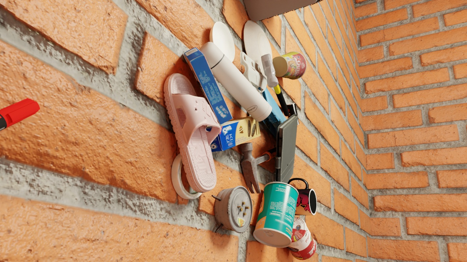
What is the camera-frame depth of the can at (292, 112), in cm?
122.8
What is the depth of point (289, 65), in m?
1.100
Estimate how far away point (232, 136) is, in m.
0.761
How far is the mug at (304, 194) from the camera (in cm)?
106.7
